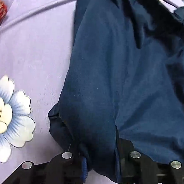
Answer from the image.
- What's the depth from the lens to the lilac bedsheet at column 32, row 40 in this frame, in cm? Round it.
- 22 centimetres
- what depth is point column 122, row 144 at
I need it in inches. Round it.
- 3 inches
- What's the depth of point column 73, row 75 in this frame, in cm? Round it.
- 10 centimetres
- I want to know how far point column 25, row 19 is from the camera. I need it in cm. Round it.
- 22 centimetres
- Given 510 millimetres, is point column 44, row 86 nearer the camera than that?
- yes
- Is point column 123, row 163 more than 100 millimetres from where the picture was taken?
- no
